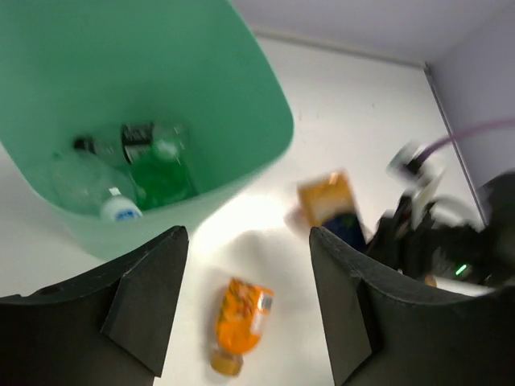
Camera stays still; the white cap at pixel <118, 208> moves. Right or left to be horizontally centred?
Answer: right
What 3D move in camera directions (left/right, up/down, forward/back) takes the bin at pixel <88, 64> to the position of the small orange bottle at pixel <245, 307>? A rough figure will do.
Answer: right by 6 inches / down by 11 inches / forward by 3 inches
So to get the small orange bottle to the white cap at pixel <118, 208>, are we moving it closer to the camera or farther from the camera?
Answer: closer
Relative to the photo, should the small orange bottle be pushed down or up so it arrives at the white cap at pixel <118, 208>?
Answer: up
